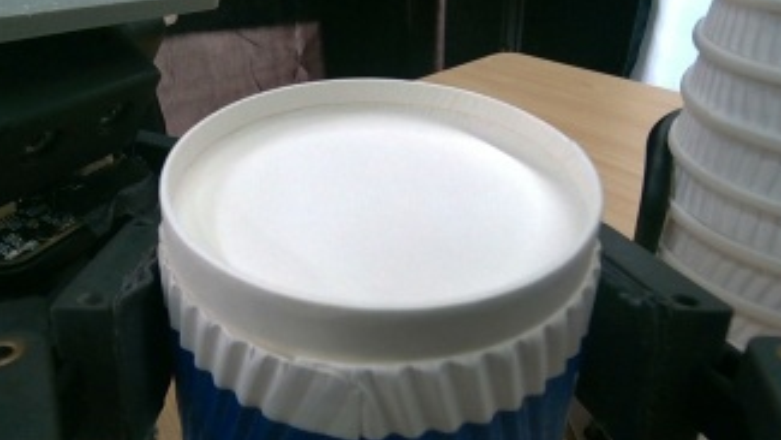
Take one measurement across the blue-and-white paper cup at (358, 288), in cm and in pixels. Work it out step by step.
Real size: about 5.6 cm
Edges: (167, 288), (592, 288)
Size in pixels = 592 - 167 = 425 px
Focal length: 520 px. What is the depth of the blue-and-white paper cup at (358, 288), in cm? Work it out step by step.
Distance from the camera = focal length * real size / size in pixels = 520 * 5.6 / 425 = 6.9 cm
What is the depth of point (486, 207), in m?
0.073
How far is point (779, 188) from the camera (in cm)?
11.9
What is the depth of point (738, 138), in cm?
12.3
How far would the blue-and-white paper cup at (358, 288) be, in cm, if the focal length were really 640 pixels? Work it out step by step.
Distance from the camera = focal length * real size / size in pixels = 640 * 5.6 / 425 = 8.4 cm
